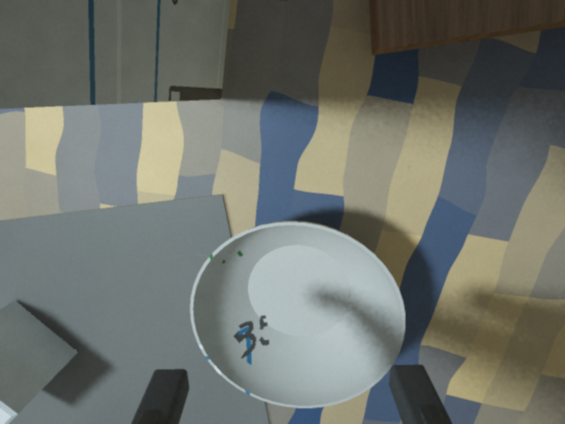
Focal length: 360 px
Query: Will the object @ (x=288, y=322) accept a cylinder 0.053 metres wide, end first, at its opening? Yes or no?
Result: Yes.
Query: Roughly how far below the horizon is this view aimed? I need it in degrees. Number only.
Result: 71
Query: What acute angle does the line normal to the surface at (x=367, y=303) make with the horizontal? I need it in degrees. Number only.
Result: 46
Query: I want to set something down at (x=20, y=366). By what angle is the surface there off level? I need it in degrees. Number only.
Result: 90
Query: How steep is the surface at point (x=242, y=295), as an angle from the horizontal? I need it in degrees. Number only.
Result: 40
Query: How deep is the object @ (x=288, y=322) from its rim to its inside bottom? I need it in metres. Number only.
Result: 0.022
